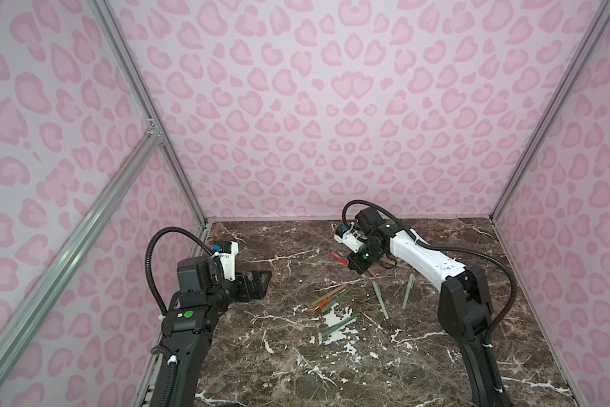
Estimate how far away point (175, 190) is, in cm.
110.3
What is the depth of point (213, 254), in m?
0.66
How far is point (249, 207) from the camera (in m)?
1.23
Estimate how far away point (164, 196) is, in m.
1.03
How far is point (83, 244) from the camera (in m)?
0.66
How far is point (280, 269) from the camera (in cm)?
108.1
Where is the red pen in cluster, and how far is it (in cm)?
(316, 309), 97.0 cm
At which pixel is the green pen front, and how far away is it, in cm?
(356, 315), 96.0 cm
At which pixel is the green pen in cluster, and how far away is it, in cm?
(336, 298), 99.5 cm
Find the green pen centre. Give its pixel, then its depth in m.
(376, 286), 1.022 m
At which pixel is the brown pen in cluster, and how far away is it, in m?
(345, 287), 1.026 m
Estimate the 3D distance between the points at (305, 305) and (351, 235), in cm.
28.2
